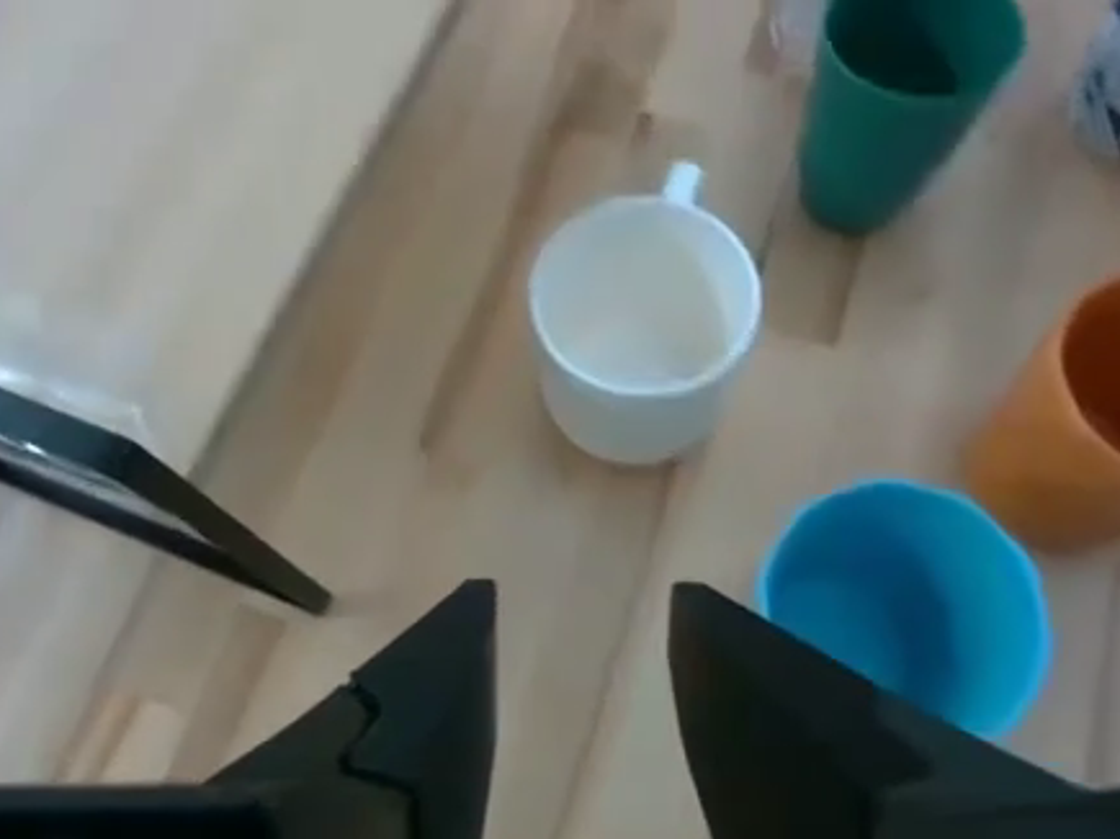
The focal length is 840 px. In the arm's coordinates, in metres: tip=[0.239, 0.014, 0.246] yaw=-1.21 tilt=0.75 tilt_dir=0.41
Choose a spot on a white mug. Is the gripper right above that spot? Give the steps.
White mug: at (644, 328)
Where the gripper would land: (563, 764)
Gap right in the picture ≈ 0.041 m
Gap up in the picture ≈ 0.181 m
Picture right, in the arm's axes = (cos(yaw), sin(yaw)) = (cos(-1.21), sin(-1.21)) = (0.353, -0.936)
Picture up, in the arm's axes = (-sin(yaw), cos(yaw)) = (0.936, 0.353)
Move = gap right × picture right + gap up × picture up = 0.041 × (0.353, -0.936) + 0.181 × (0.936, 0.353) = (0.184, 0.026) m
Target = tip + move = (0.239, 0.014) + (0.184, 0.026) = (0.423, 0.040) m
Length of the move = √(0.184² + 0.026²) = 0.186 m
Lined up (within 0.02 m)? 0.186 ≥ 0.02, so no
